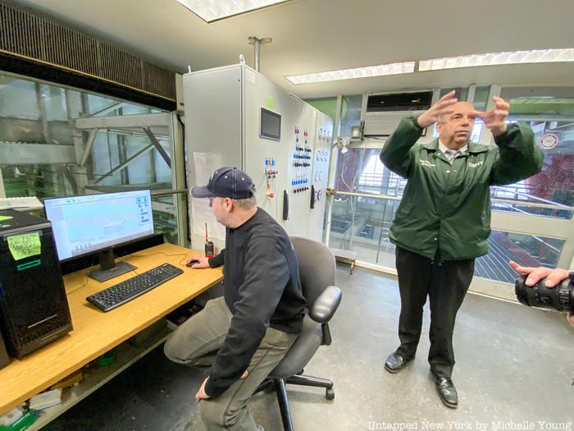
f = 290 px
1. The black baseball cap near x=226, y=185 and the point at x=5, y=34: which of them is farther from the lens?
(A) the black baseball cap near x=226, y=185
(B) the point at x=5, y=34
(B) the point at x=5, y=34
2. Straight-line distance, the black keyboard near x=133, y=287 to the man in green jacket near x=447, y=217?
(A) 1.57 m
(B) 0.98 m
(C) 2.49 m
(A) 1.57 m
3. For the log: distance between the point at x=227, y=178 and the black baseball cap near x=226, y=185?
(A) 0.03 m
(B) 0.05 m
(A) 0.03 m
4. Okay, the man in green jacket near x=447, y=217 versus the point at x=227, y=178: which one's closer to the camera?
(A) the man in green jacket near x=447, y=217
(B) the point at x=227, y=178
(B) the point at x=227, y=178
